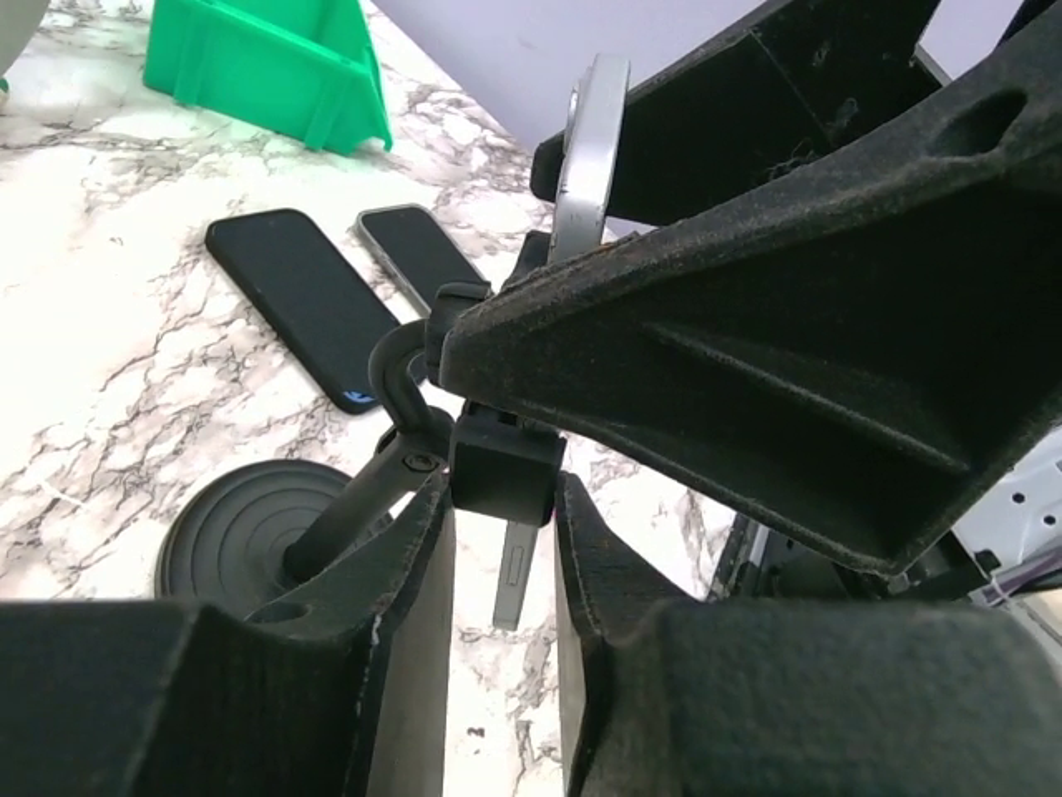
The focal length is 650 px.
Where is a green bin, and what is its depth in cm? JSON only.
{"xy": [289, 67], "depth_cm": 45.1}
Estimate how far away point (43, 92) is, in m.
0.393
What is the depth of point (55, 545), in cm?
26.4
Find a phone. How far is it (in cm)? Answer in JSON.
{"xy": [326, 314], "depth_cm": 40.2}
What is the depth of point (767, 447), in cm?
10.7
